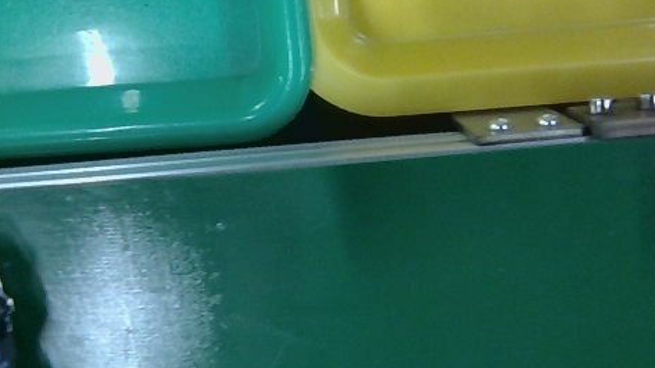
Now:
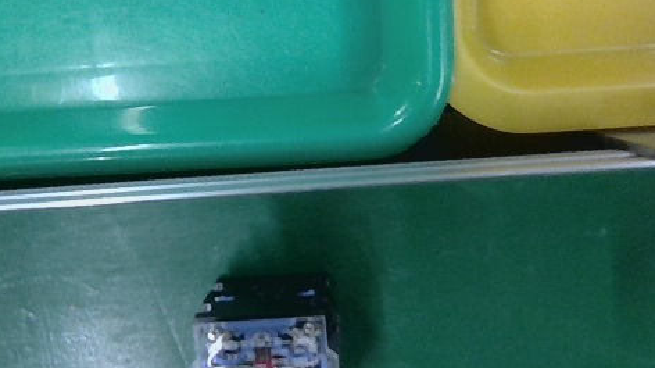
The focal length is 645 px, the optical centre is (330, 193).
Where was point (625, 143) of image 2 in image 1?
[462, 127]
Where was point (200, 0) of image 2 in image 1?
out of view
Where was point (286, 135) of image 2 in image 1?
[164, 121]
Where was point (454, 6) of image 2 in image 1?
[309, 0]
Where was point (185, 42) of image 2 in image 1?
[78, 34]
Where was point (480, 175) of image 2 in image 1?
[314, 161]
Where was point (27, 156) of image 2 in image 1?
out of view
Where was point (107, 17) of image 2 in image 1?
[5, 12]
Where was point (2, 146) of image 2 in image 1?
out of view
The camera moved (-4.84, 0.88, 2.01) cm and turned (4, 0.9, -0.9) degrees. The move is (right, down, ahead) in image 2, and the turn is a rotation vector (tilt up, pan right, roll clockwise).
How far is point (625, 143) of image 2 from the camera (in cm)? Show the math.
In image 1: (462, 127)
Lens distortion: small
Without the rotation = (462, 127) rotated by (-4, -0.9, 0.9) degrees = (452, 174)
Parallax in x = 452 - 625 = -173 px
Pixels from centre = 452 - 330 = 122 px
Depth = (focal length * move right - pixels from centre * move ahead) / parallax = (645 * (-4.84) - 122 * 2.01) / (-173) = (-3121.8 - 245.22) / (-173) = -3367.02 / (-173) = 19.5 cm
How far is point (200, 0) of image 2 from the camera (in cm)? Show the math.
In image 1: out of view, so can't triangulate
Depth ~ 22.6 cm
